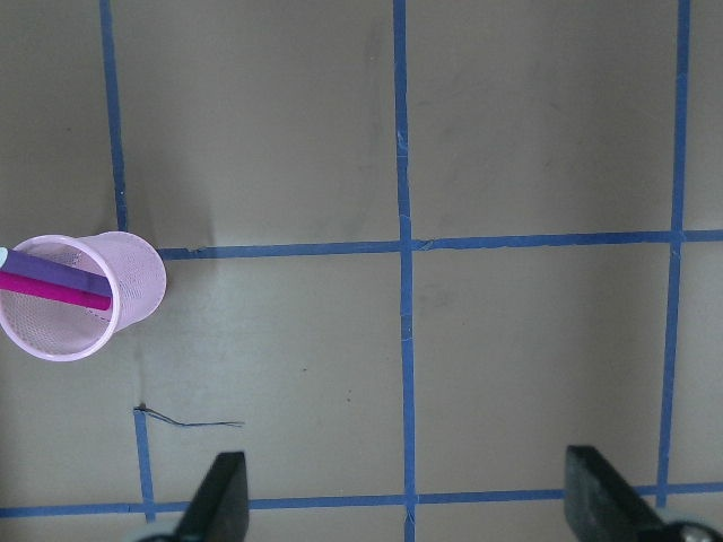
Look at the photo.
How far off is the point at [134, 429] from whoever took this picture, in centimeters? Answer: Around 48.4 cm.
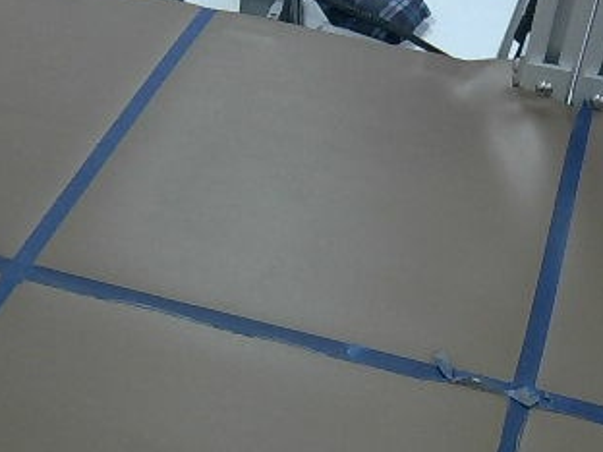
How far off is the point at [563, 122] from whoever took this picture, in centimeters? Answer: Around 51.6 cm.
